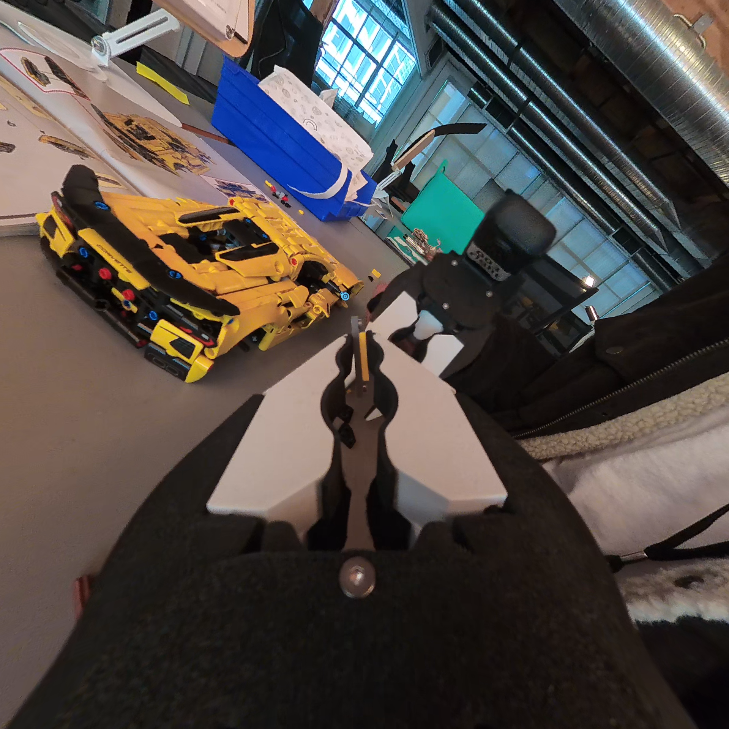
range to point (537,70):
4088 mm
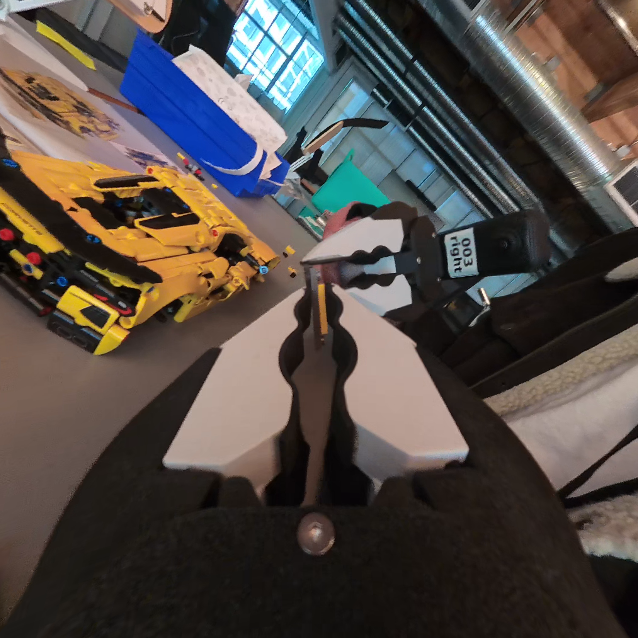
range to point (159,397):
79 mm
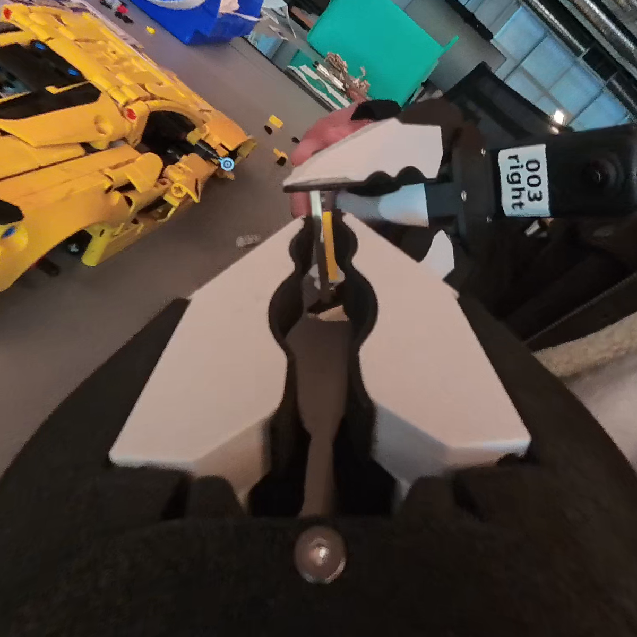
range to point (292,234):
117 mm
